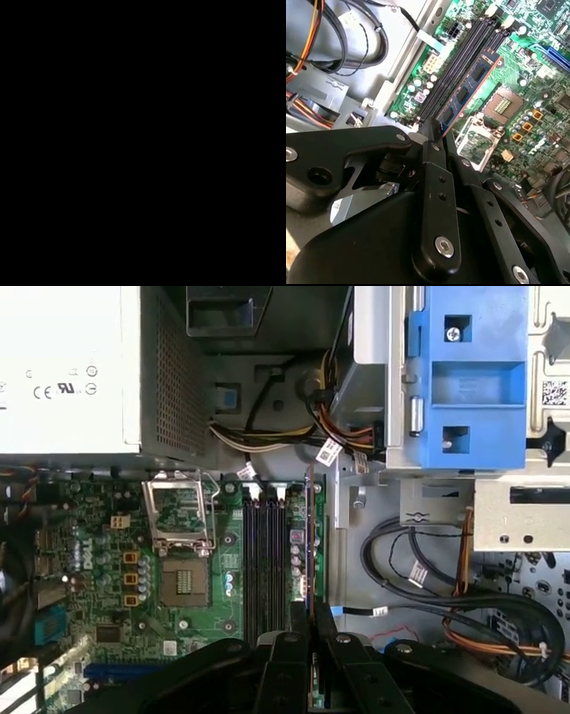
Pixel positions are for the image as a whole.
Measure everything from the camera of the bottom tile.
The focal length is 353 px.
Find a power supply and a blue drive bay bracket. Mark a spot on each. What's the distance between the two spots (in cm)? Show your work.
Power supply: at (67, 366), depth ≈ 15.1 cm
Blue drive bay bracket: at (467, 374), depth ≈ 14.0 cm
Difference across the image ≈ 16.8 cm
Depth difference = 15.1 − 14.0 = 1.1 cm
Straight-line distance = √(difference across the image² + depth difference²) = √(16.8² + 1.1²) = 16.8 cm
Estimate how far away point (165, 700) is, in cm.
8.2
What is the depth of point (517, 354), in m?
0.135
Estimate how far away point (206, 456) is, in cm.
26.6
